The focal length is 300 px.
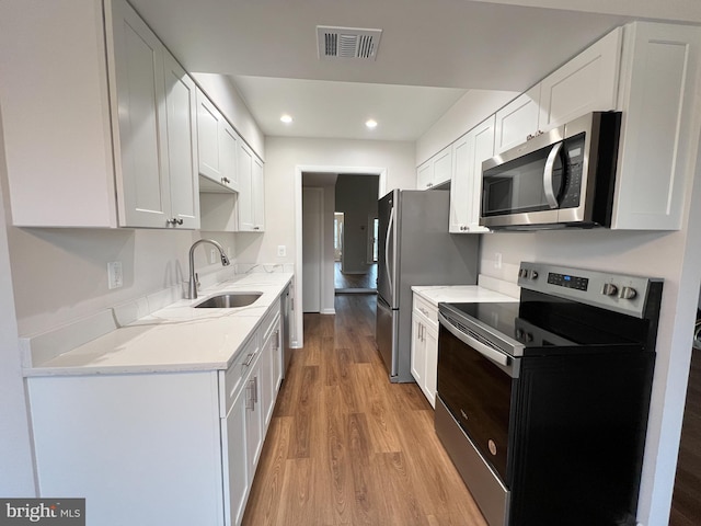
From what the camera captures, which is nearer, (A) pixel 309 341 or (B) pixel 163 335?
(B) pixel 163 335

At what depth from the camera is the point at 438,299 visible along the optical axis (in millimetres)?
2209

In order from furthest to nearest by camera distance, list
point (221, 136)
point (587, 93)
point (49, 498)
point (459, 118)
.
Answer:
point (459, 118), point (221, 136), point (587, 93), point (49, 498)

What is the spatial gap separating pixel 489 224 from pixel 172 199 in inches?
69.7

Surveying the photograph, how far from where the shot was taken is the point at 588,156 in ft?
3.96

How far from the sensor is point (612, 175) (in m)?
1.23

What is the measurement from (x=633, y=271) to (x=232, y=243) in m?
3.28

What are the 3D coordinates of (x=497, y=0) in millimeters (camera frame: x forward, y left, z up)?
(1083, -529, 942)

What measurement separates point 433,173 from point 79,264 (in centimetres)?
295

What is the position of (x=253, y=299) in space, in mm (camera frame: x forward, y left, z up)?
(2434, 782, -296)

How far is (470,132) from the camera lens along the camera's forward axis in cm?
240

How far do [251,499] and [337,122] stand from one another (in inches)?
124

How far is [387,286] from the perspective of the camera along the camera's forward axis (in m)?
2.95

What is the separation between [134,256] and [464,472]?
2.15 metres

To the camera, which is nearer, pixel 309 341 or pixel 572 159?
pixel 572 159

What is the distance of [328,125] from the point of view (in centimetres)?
322

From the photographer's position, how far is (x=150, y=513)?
1133 millimetres

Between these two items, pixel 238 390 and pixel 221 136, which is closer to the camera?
pixel 238 390

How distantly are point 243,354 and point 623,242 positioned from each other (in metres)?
1.84

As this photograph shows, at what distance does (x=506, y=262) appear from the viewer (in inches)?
93.7

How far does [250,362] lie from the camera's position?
1510 millimetres

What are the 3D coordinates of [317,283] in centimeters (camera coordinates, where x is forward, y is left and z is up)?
(534, 59, -36)

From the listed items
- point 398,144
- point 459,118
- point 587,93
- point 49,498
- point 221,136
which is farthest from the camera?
point 398,144
